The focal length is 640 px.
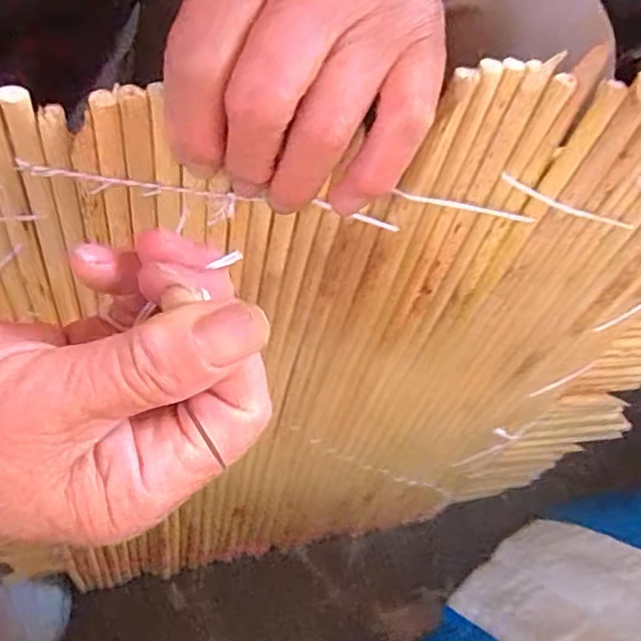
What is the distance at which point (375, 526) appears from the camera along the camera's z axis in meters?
0.575

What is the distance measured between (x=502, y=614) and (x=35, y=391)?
39.6cm

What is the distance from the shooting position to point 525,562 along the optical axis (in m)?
0.463

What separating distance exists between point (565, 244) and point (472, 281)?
41 mm

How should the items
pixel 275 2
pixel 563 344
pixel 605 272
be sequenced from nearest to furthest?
pixel 275 2 → pixel 605 272 → pixel 563 344

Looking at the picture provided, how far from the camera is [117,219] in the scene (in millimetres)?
226

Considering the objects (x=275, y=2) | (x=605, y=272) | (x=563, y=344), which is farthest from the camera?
(x=563, y=344)

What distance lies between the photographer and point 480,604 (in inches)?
18.00

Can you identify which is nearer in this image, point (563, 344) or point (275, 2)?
point (275, 2)

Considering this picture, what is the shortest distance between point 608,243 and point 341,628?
0.432 m

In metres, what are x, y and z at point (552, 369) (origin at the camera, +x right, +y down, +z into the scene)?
(0.130, 0.028, 0.362)

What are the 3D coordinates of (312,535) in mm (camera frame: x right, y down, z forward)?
(-7, 187, 551)

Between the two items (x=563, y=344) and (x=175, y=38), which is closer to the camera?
(x=175, y=38)

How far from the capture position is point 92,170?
0.676 feet

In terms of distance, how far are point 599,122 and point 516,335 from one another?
13.1 centimetres

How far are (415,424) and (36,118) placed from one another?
10.84 inches

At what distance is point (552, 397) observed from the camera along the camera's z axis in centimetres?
40.2

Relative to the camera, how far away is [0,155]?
0.197m

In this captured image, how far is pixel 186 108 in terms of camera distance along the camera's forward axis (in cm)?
18.1

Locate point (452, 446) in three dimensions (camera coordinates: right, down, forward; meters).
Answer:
(0.089, 0.087, 0.435)

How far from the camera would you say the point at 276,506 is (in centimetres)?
47.1

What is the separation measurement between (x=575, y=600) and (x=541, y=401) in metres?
0.125

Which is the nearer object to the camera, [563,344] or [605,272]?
[605,272]
